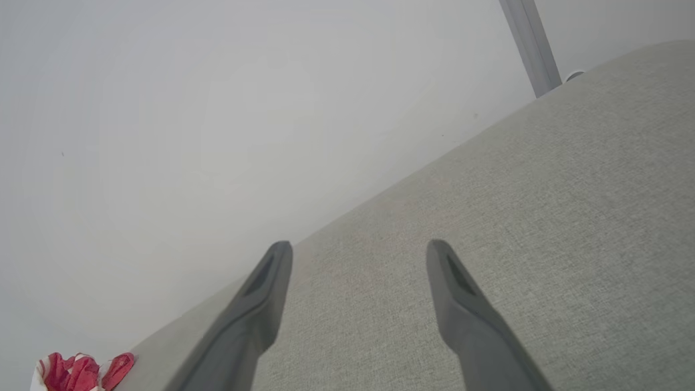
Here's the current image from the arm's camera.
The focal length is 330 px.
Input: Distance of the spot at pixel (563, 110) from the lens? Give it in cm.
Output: 35.2
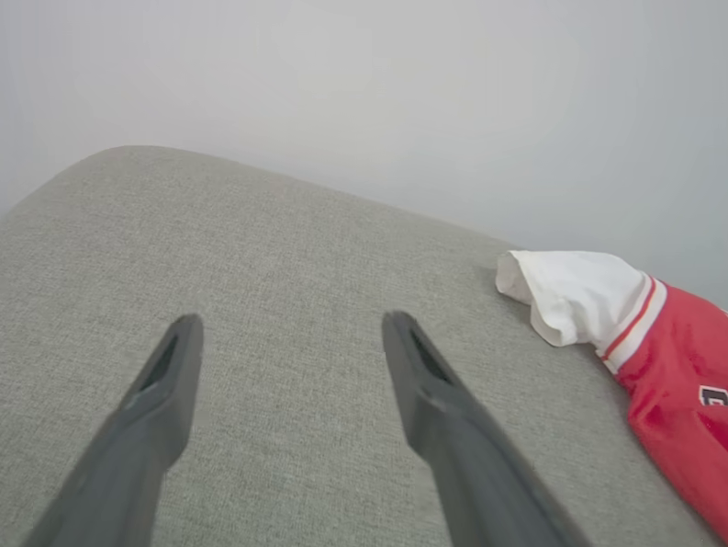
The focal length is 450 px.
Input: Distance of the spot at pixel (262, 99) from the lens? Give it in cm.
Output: 56.6
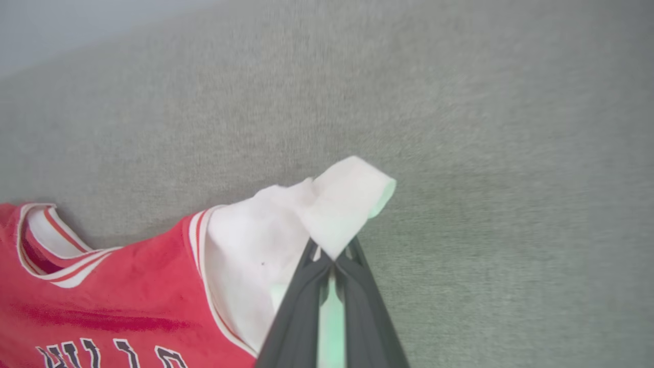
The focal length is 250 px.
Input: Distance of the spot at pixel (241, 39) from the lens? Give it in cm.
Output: 19.7
